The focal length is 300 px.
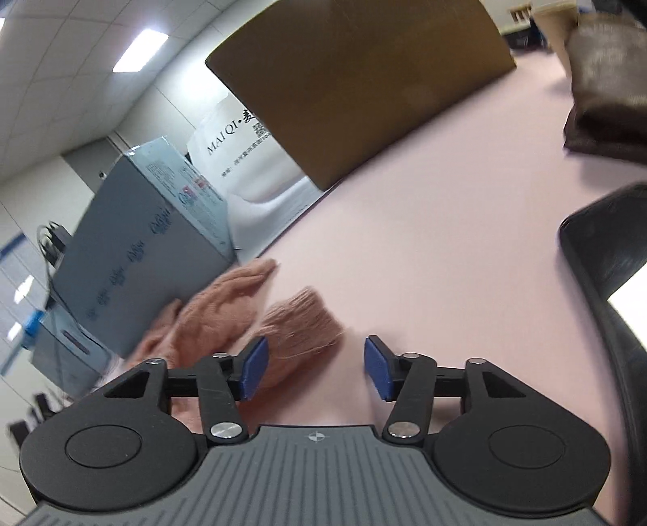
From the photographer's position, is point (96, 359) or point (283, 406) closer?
point (283, 406)

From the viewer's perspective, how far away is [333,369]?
180 millimetres

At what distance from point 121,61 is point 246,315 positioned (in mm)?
3566

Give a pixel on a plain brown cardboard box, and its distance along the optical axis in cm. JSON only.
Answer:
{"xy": [364, 89], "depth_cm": 37.1}

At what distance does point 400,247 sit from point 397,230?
1.02 inches

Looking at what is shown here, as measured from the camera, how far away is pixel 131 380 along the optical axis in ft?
0.247

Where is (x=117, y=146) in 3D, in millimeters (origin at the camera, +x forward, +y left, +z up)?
(3656, 3037, 1910)

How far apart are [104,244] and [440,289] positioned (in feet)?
1.896

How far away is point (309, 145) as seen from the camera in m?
0.419

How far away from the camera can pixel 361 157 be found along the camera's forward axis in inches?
16.97

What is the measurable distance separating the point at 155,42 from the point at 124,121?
1.655 m

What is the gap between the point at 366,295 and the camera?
0.214 meters

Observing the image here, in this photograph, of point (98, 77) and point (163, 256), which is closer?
point (163, 256)

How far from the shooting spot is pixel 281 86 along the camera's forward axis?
14.50 inches

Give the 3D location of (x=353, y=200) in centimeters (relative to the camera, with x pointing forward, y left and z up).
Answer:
(35.9, -4.8, 8.4)

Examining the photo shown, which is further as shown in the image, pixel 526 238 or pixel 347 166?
pixel 347 166

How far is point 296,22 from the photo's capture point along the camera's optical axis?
31.4 centimetres

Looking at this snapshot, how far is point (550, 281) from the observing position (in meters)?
0.115
